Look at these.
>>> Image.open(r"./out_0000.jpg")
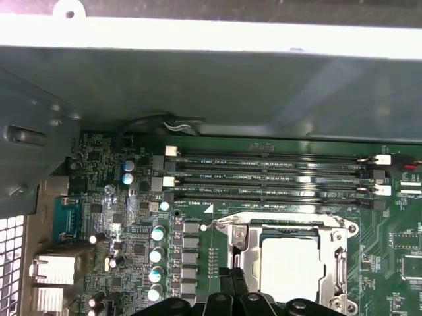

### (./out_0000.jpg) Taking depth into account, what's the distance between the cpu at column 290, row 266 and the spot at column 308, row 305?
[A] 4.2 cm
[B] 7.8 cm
[B]

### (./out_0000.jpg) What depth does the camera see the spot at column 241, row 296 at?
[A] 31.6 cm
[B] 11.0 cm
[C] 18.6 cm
[B]

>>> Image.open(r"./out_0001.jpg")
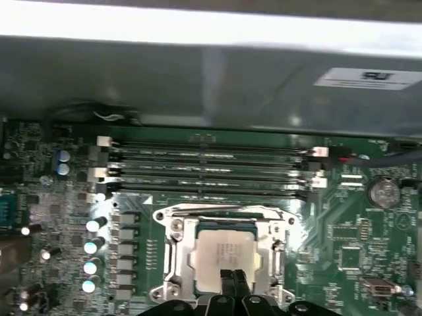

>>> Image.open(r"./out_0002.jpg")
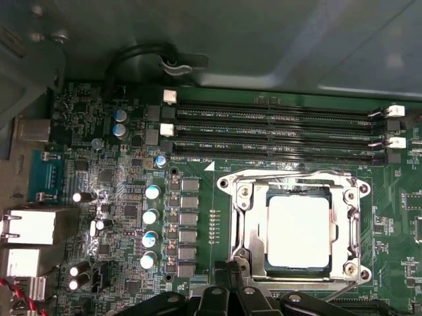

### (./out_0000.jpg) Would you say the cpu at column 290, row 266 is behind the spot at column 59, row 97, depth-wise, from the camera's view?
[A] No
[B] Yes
[B]

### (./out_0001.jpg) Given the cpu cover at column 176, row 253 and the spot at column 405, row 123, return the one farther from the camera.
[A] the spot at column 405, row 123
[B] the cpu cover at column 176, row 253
[B]

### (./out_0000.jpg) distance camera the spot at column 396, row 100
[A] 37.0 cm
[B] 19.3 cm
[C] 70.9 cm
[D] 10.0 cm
[D]

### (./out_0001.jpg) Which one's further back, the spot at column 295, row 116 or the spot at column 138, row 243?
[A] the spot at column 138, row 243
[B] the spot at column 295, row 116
[A]

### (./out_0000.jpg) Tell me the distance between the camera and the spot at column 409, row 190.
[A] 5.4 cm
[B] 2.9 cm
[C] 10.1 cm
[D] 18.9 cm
[D]

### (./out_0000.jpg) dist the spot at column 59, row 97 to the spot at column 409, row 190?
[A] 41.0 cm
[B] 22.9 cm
[B]

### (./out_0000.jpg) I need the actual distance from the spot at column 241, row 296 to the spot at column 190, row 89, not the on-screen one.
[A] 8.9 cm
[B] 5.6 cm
[A]

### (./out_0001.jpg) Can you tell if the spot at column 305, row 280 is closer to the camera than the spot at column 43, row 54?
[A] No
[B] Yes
[A]

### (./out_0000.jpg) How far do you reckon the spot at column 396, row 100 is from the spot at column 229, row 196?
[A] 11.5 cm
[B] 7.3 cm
[A]

